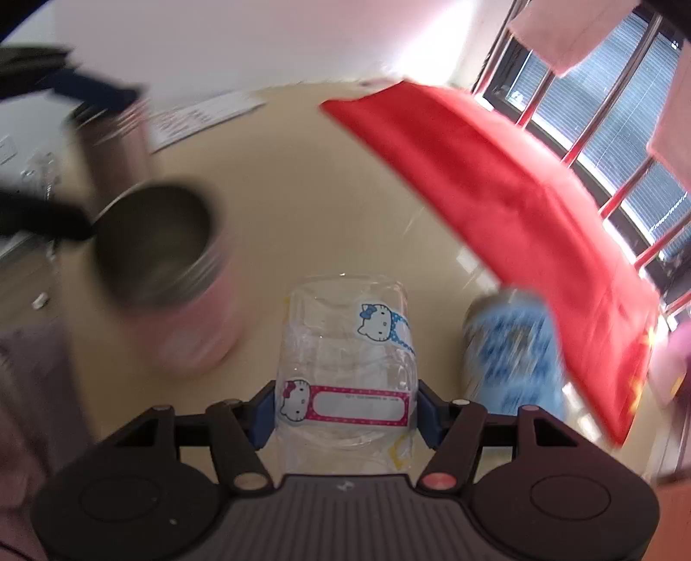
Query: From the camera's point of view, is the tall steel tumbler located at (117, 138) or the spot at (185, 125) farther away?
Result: spot at (185, 125)
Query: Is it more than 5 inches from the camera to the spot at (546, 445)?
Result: No
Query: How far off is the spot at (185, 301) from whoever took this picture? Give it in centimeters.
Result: 13.2
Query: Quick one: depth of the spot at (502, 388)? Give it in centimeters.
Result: 19.0
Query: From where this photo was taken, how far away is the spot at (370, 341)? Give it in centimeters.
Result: 11.7
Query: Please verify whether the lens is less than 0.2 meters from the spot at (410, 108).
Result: No
